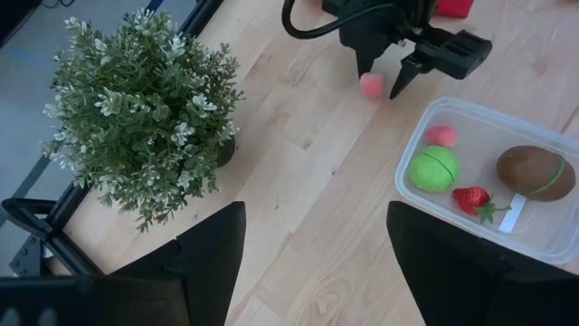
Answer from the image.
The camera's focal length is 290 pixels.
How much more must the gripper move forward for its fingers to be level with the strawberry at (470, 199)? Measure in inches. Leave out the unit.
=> 7.3
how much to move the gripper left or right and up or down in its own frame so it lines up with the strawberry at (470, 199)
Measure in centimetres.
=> 18.1 right, 8.5 down
